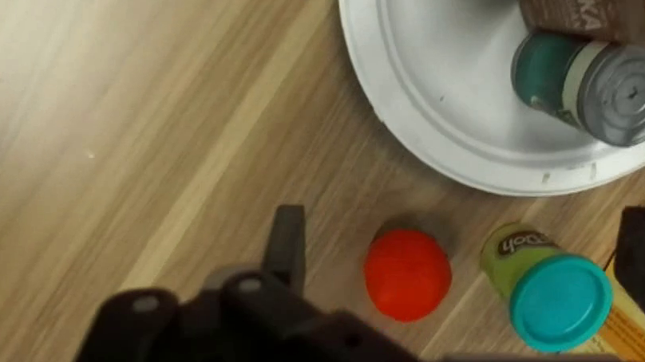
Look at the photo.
Operator: Suppose the picture is rotated 270 degrees clockwise. Is the teal-lidded cup then in the top or bottom half?
[A] top [B] bottom
Robot: A
Operator: If this photo were rotated 180 degrees, which side would the teal-lidded cup be on, right or left?
[A] right [B] left
Robot: B
